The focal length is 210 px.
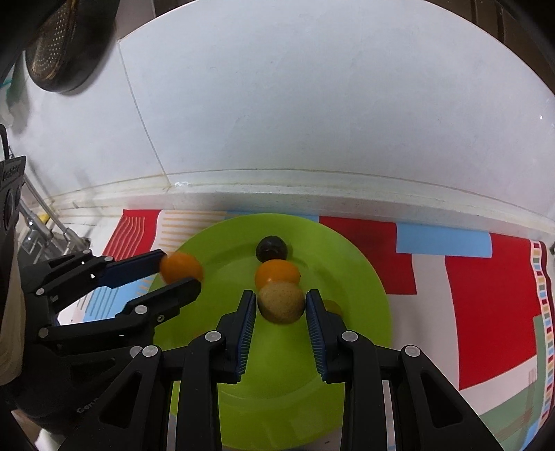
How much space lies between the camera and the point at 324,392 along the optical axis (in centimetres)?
12.4

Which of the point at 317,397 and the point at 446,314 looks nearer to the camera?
the point at 317,397

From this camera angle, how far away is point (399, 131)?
0.491ft

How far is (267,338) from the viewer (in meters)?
0.16

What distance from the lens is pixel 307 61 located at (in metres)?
0.12

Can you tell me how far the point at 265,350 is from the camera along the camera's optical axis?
15.6cm

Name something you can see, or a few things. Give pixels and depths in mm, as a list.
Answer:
- dark plum [271, 248]: 189 mm
- green plate [357, 271]: 177 mm
- tan round fruit [281, 302]: 108 mm
- blurred orange [181, 267]: 143 mm

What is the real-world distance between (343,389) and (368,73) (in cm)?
23.6

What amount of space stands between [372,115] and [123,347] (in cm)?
22.7

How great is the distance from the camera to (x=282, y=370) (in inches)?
5.68

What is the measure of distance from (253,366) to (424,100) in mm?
259

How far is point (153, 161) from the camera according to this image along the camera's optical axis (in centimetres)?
21.7

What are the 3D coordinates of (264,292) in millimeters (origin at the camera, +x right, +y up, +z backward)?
(-9, -29, -113)

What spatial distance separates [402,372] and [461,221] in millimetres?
227

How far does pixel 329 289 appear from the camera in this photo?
0.589 ft

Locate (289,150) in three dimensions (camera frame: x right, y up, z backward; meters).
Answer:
(0.008, 0.083, -0.190)

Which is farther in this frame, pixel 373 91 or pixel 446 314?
pixel 446 314

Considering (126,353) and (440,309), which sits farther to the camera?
(440,309)
